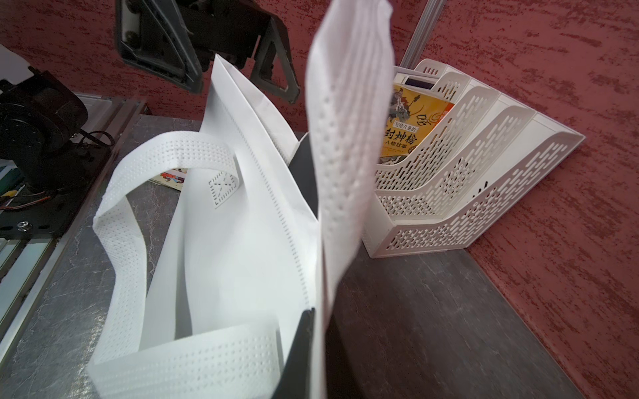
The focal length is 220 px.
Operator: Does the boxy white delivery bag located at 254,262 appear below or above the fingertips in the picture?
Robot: above
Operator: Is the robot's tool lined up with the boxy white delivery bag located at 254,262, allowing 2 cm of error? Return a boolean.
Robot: false
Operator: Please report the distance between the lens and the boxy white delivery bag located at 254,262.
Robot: 12.8 cm
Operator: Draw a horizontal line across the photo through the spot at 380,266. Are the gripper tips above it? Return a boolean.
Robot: false
